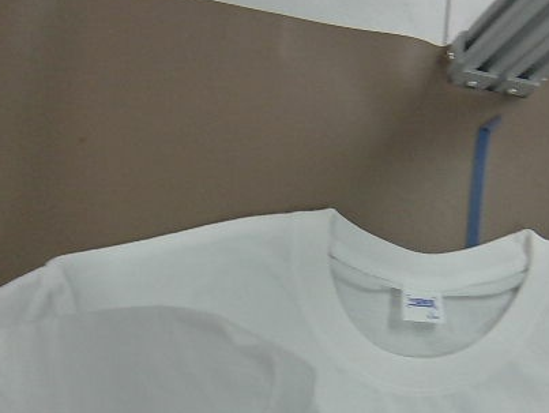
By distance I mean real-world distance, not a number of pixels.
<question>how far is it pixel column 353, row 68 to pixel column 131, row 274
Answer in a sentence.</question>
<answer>The direct distance between pixel column 353, row 68 and pixel column 131, row 274 works out to 0.213 m.</answer>
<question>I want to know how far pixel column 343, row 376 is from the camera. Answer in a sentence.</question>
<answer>The range from the camera to pixel column 343, row 376 is 0.406 m.</answer>
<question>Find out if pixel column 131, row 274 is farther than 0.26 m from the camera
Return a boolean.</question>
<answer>True</answer>
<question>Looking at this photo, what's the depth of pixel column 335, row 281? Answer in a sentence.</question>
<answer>From the lens, pixel column 335, row 281 is about 0.421 m away.</answer>
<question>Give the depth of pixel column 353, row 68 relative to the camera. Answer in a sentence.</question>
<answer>In this image, the depth of pixel column 353, row 68 is roughly 0.462 m.</answer>
